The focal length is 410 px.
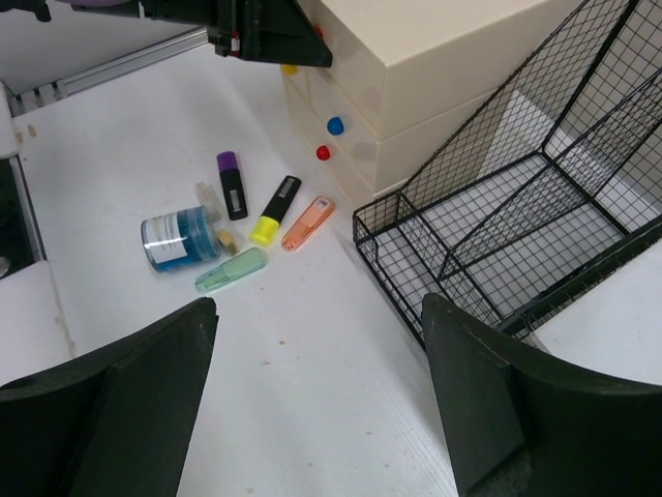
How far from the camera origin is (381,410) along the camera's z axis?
1.349 feet

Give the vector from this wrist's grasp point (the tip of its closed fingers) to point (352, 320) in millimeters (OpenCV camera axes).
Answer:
(26, 58, 308)

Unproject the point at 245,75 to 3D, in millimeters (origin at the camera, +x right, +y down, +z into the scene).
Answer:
(-141, -283, 654)

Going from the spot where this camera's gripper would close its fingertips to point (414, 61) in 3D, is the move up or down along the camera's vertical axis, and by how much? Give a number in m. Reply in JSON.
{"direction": "up", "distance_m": 0.162}

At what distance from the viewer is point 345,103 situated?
1.291 feet

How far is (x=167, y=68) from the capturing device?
669mm

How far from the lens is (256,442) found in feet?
1.32

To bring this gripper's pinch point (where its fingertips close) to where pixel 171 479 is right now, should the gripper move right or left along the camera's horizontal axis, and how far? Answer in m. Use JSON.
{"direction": "left", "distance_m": 0.038}

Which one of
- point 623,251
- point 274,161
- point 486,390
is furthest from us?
point 274,161

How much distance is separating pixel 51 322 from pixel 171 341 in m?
0.46

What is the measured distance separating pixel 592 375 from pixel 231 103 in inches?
25.07

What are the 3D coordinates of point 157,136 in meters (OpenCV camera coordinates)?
(-0.258, -0.169, 0.598)

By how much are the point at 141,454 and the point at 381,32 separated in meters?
0.32

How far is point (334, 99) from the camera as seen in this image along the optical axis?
41.4cm

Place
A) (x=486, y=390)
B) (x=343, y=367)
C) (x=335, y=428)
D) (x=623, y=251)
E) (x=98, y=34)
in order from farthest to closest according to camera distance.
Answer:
(x=98, y=34), (x=343, y=367), (x=335, y=428), (x=623, y=251), (x=486, y=390)

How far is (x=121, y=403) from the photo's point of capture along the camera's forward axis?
83mm

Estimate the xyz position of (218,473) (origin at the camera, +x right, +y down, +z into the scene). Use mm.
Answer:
(-110, 213, 389)

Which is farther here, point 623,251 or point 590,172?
point 590,172

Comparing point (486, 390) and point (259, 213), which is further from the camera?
point (259, 213)

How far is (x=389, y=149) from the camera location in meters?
0.38

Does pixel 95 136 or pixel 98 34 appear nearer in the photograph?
pixel 95 136

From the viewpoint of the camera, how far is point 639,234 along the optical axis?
258 millimetres

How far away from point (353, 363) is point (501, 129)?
1.261ft

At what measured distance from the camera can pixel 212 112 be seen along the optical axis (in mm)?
617

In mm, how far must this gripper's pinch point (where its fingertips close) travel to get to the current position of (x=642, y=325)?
194

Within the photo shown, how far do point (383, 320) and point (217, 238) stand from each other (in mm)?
213

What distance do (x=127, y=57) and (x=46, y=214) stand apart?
346 millimetres
